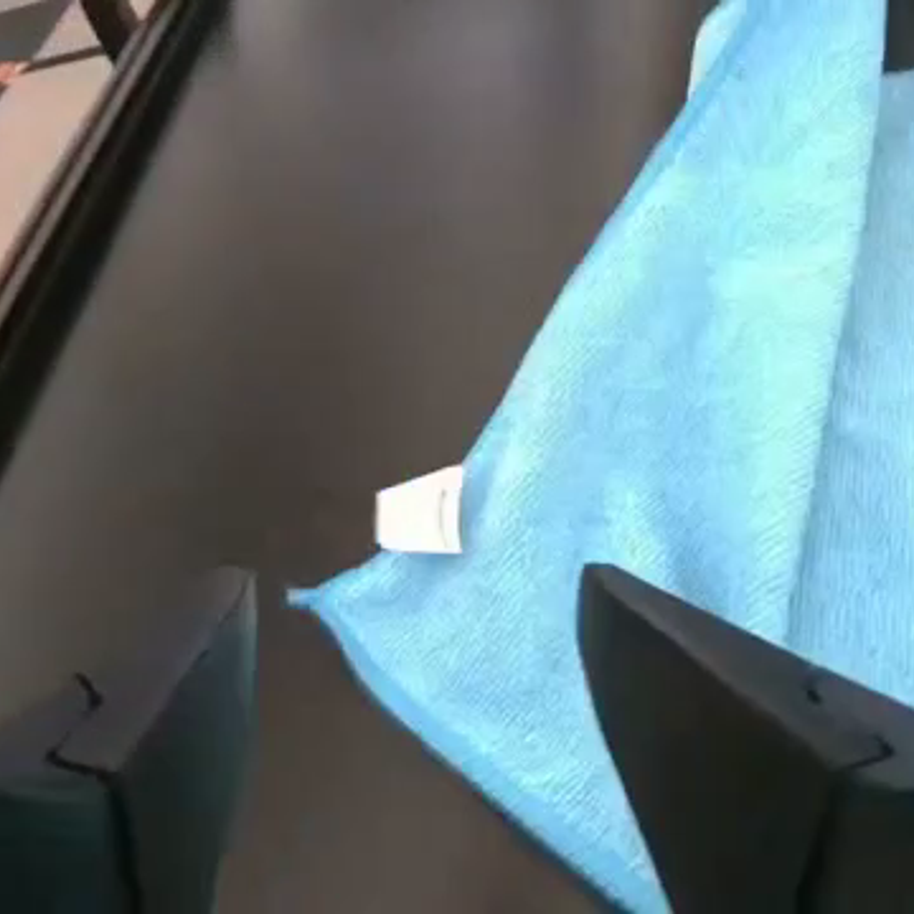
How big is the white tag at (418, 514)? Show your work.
True size ≈ 2.1 cm
Edges: (418, 478), (418, 552)
Apparent size = 552 − 478 = 74 px
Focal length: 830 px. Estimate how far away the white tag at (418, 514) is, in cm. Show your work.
Depth = focal length × true size ÷ apparent size = 830 × 2.1 ÷ 74 = 23.6 cm
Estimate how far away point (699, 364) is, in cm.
22.0
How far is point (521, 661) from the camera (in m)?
0.197
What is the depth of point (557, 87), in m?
0.320
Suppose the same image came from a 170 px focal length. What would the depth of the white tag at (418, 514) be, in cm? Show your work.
Depth = focal length × true size ÷ apparent size = 170 × 2.1 ÷ 74 = 4.8 cm
